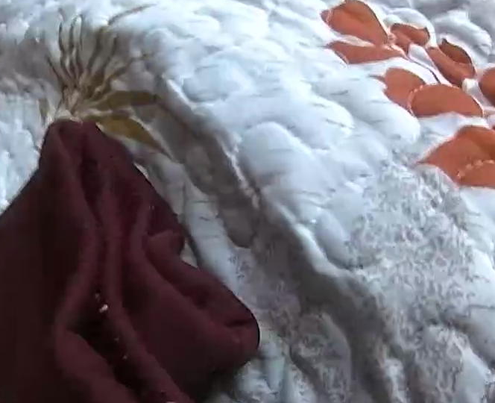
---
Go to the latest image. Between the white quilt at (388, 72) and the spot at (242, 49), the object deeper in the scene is the spot at (242, 49).
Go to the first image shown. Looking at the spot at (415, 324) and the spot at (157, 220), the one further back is the spot at (157, 220).
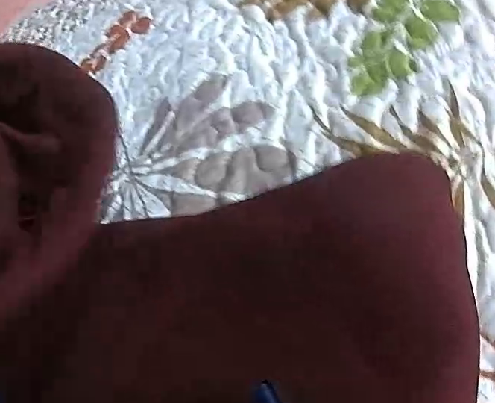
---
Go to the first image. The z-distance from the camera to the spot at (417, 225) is 0.10 m.
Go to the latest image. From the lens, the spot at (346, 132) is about 0.22 m away.
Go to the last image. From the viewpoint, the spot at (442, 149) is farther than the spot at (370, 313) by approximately 0.06 m.
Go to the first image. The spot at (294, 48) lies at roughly 0.14 m from the camera.
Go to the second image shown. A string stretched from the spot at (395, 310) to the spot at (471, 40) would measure 0.17 m.
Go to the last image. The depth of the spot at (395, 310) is 0.13 m.
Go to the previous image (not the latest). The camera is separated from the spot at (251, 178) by 0.12 m.
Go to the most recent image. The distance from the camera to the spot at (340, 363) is 0.13 m.
